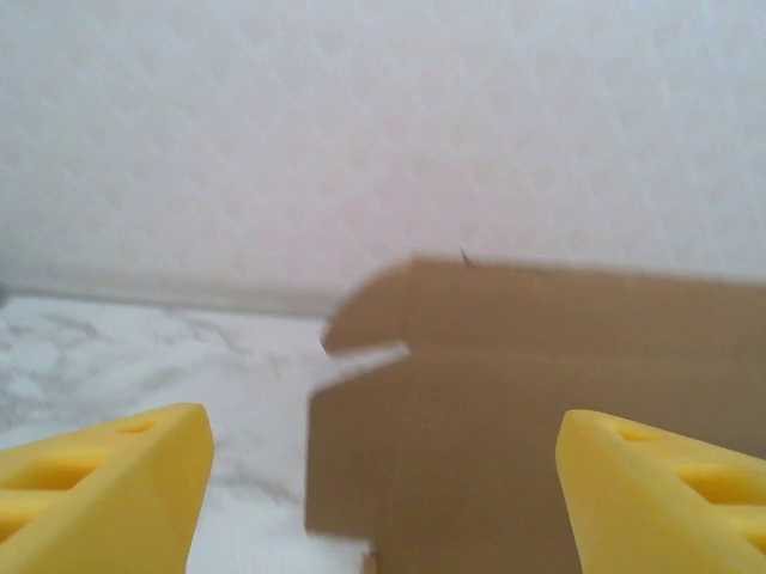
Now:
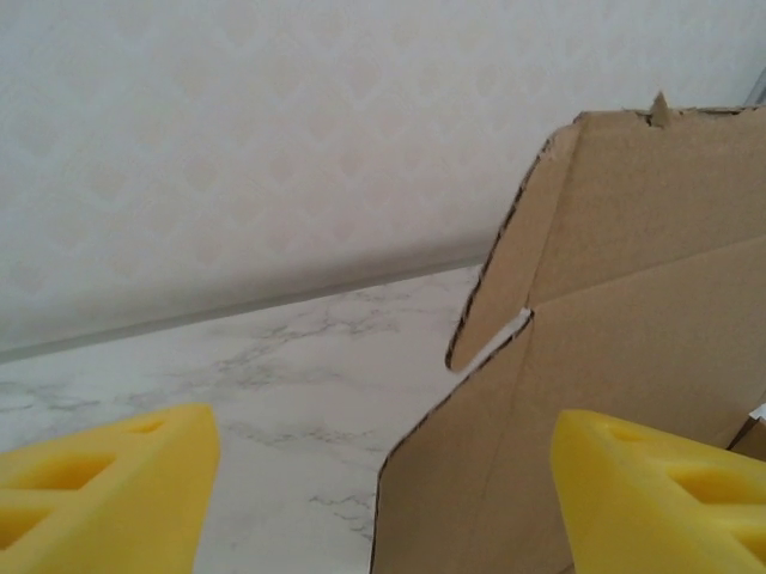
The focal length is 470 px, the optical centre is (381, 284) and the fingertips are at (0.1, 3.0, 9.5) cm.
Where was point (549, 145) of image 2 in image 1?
[388, 264]
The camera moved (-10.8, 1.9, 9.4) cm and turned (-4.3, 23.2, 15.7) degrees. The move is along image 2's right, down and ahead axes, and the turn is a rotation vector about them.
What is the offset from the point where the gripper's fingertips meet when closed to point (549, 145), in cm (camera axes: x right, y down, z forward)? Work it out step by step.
In image 1: (388, 264)
Lens distortion: small
With the camera's turn undone = (388, 264) rotated by (4.3, -23.2, -15.7) degrees = (178, 252)
Disparity in x = 178 − 549 = -371 px
Pixels from centre = 178 − 381 = -203 px
Depth = (focal length × move right − pixels from centre × move ahead) ÷ disparity = (470 × (-10.8) − (-203) × 9.4) ÷ (-371) = (-5076 − (-1908.2)) ÷ (-371) = -3167.8 ÷ (-371) = 8.5 cm
Right of the camera = (x − centre x) × depth ÷ focal length = (549 − 381) × 8.5 ÷ 470 = 3.0 cm
Down from the camera = (y − centre y) × depth ÷ focal length = (145 − 284) × 8.5 ÷ 470 = -2.5 cm
From the fingertips = (right, down, depth) − fingertips = (3.0, -2.5, 8.5) − (0.1, 3.0, 9.5) = (2.9, -5.5, -1.0) cm
Would the fingertips close on that exact spot? no
